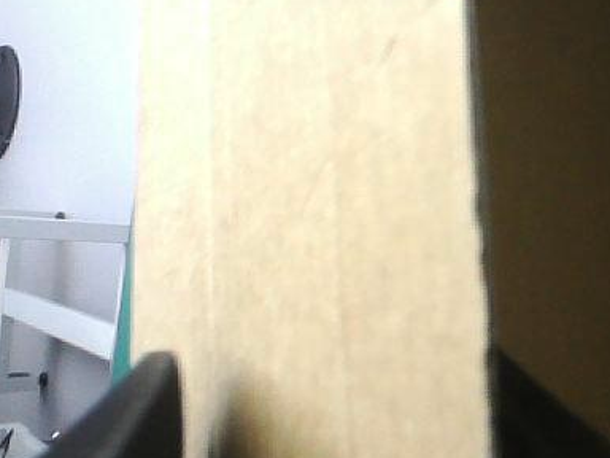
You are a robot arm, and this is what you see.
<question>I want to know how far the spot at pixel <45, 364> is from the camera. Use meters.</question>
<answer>2.903 m</answer>
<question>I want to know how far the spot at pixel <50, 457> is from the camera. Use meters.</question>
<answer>0.087 m</answer>
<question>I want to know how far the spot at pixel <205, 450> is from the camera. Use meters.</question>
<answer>0.122 m</answer>
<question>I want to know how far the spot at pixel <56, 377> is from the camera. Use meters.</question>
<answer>2.817 m</answer>
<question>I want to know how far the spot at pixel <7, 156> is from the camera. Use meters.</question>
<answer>3.496 m</answer>
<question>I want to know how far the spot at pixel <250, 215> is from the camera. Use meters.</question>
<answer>0.113 m</answer>
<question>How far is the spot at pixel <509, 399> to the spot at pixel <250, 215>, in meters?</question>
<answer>0.043 m</answer>
